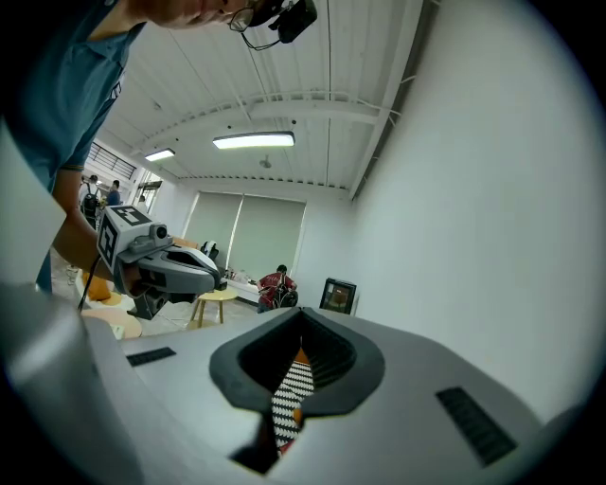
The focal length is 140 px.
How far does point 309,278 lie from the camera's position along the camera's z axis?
2.63 metres

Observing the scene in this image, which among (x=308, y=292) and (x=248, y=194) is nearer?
(x=308, y=292)

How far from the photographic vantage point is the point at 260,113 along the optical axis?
1.18 m

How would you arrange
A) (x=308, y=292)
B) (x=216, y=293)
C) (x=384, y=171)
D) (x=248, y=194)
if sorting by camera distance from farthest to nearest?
1. (x=248, y=194)
2. (x=308, y=292)
3. (x=384, y=171)
4. (x=216, y=293)

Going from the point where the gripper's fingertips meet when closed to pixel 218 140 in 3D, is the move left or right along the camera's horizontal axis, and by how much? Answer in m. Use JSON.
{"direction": "left", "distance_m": 1.046}

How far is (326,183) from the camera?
8.943 feet

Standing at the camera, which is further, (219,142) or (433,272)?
(219,142)

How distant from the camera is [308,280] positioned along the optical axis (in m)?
2.62

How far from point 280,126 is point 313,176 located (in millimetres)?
1187

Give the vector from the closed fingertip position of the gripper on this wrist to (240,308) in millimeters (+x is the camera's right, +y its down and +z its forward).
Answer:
(-1132, 1201, 2223)

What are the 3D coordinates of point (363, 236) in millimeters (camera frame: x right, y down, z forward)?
(798, -41, 1834)

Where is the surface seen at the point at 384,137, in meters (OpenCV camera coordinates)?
(0.913, -1.144, 1.280)

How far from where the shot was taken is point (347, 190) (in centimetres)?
276.9

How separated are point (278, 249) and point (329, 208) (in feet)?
4.37

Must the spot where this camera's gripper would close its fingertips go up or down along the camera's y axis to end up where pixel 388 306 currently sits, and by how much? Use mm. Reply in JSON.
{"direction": "down", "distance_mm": 395}

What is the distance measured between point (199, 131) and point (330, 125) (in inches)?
77.70

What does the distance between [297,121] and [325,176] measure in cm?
119.9

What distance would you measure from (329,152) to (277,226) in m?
1.77

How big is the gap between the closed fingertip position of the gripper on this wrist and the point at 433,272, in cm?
68.6

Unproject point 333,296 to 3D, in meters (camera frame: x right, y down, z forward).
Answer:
(0.354, 0.679, 1.596)

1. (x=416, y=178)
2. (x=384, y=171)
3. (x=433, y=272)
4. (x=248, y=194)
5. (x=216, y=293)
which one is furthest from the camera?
(x=248, y=194)

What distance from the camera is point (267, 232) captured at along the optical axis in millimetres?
3018

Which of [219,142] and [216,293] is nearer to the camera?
[216,293]

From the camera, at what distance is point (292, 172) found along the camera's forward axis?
2.59 m

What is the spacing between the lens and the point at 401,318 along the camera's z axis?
0.64 meters

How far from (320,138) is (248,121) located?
91.2 cm

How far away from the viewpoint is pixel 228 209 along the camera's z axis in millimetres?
3231
